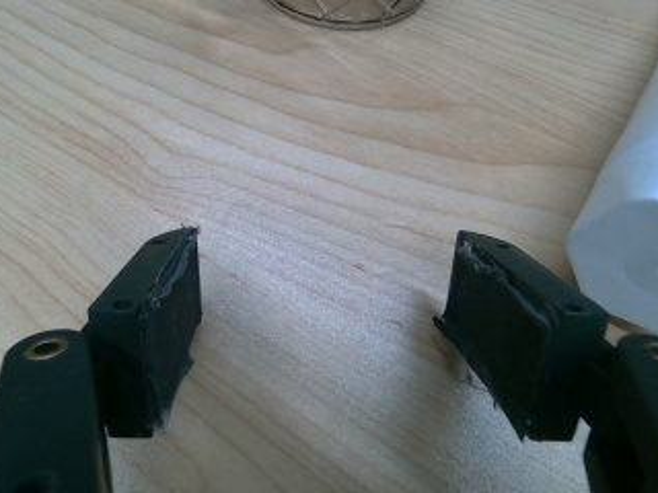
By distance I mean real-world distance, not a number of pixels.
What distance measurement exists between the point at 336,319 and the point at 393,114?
7.2 cm

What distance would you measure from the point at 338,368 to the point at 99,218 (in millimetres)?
74

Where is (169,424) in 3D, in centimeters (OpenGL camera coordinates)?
(-3.4, -3.8, -9.2)

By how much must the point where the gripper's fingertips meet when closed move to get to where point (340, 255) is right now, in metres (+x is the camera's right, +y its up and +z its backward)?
(0.004, 0.004, -0.004)

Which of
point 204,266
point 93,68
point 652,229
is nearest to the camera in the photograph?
point 652,229

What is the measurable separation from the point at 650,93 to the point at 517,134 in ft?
0.11

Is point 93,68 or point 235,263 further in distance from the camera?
point 93,68

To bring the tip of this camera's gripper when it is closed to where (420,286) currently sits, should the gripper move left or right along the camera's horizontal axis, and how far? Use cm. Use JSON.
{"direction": "right", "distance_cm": 2.4}

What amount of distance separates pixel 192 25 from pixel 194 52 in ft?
0.05

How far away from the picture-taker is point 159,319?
6.8 centimetres

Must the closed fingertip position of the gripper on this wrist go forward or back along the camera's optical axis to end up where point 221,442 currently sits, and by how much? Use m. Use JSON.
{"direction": "back", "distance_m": 0.021}

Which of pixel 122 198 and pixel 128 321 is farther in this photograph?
pixel 122 198

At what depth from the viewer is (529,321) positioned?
0.07 meters

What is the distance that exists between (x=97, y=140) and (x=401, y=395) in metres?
0.11

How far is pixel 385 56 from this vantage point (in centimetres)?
15.7

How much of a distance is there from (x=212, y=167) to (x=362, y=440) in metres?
0.08

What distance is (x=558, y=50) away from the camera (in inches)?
6.61

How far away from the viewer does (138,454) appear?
89 mm

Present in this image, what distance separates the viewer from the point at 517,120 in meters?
0.15

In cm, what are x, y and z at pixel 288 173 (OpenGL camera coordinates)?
(-1.2, 2.1, -12.8)

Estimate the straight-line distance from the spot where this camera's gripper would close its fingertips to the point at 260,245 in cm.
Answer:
1.8

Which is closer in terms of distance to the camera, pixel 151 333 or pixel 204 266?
pixel 151 333

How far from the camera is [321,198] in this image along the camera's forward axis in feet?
0.41

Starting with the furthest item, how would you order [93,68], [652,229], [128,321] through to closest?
[93,68] → [652,229] → [128,321]

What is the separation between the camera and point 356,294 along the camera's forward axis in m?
0.11

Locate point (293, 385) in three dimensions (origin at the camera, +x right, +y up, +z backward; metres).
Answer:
(-0.008, -0.031, -0.099)

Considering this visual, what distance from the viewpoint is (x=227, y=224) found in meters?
0.12
